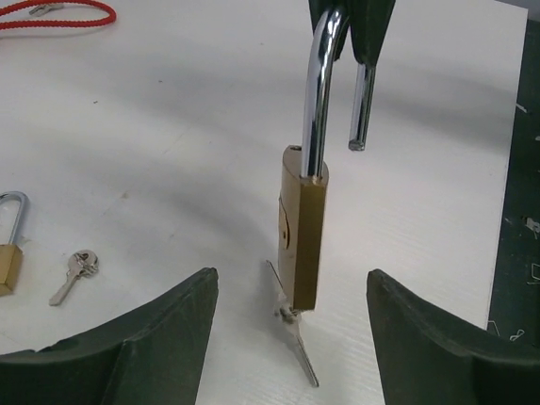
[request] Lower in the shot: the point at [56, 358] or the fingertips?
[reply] the point at [56, 358]
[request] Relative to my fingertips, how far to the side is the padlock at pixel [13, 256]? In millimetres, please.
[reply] left: 152 mm
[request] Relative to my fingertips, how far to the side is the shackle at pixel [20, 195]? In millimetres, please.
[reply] left: 173 mm
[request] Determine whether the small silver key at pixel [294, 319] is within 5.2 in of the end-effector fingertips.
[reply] yes
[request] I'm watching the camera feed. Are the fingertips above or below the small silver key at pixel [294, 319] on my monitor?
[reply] above
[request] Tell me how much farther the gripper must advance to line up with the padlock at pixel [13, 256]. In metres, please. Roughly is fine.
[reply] 0.03 m
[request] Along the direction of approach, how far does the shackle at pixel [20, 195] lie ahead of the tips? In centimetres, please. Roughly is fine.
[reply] 8 cm
